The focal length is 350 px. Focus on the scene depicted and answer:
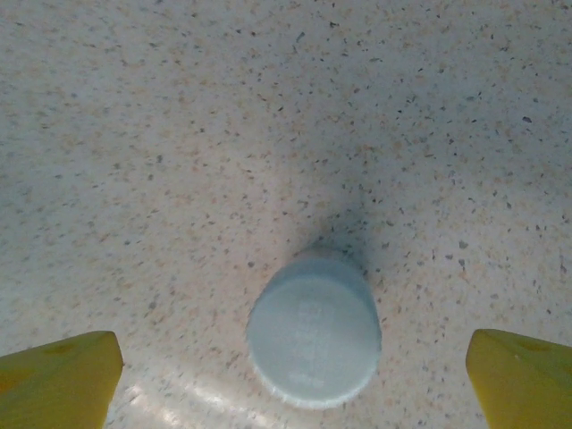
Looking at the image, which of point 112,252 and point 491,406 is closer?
point 491,406

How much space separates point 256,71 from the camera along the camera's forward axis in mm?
193

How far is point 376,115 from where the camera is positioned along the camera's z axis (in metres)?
0.183

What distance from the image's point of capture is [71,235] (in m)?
0.207

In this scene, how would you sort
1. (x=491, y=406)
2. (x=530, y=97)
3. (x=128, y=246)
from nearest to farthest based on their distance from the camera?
(x=491, y=406), (x=530, y=97), (x=128, y=246)

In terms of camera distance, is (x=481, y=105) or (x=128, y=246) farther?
(x=128, y=246)

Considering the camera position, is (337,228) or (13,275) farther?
(13,275)

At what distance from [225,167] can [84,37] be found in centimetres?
11.9

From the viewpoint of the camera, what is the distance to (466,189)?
176 millimetres

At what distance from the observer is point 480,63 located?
0.578ft

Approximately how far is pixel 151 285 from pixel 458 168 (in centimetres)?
17.8

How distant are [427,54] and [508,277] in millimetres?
121

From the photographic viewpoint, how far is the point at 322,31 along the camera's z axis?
188 millimetres

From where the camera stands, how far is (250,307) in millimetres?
191

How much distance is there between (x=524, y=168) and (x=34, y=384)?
20.5cm

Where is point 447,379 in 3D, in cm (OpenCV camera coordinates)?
(8.1, 8.2, 17.6)

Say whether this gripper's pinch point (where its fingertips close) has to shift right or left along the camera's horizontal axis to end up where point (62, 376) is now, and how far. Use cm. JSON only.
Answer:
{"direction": "left", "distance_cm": 4.8}

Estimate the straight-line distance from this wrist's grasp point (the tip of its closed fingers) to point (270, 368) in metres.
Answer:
0.018

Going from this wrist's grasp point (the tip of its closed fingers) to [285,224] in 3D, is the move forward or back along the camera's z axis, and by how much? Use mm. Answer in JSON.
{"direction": "forward", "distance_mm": 96}

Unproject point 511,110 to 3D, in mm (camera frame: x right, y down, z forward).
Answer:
(113, -54, 174)

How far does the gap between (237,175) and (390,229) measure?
0.285 ft

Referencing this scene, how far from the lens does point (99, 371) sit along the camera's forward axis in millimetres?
85

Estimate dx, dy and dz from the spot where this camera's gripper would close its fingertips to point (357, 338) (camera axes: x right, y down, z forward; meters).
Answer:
(0.019, 0.000, 0.008)

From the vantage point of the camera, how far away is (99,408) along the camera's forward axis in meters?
0.085

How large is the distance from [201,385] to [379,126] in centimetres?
17.2

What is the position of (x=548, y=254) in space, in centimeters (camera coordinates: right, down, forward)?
(12.9, 1.8, 17.1)

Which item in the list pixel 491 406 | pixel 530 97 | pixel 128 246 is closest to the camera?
pixel 491 406
